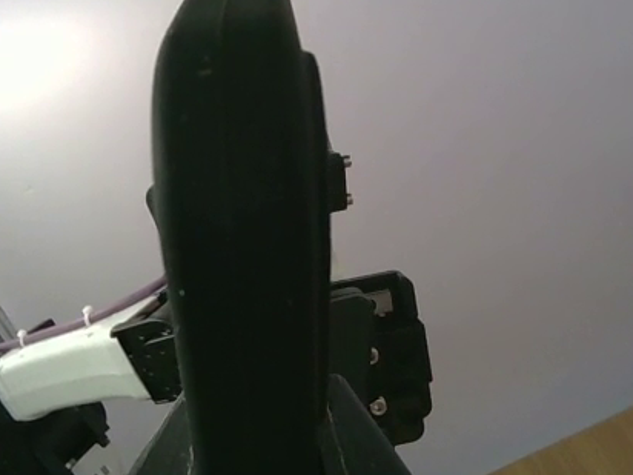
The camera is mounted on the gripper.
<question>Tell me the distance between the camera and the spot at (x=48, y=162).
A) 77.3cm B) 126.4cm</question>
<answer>A) 77.3cm</answer>
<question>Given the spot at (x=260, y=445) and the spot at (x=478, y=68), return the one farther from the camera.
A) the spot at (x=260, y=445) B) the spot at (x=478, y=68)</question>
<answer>B) the spot at (x=478, y=68)</answer>
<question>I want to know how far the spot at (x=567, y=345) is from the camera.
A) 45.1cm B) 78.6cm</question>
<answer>B) 78.6cm</answer>
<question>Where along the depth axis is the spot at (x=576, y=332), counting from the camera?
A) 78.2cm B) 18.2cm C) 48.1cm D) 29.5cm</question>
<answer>A) 78.2cm</answer>
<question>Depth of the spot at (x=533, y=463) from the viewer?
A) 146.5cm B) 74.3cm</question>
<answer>B) 74.3cm</answer>
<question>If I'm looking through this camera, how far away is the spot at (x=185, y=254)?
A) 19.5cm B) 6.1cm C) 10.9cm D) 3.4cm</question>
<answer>B) 6.1cm</answer>
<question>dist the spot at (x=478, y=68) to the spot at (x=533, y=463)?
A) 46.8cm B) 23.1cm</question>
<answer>A) 46.8cm</answer>
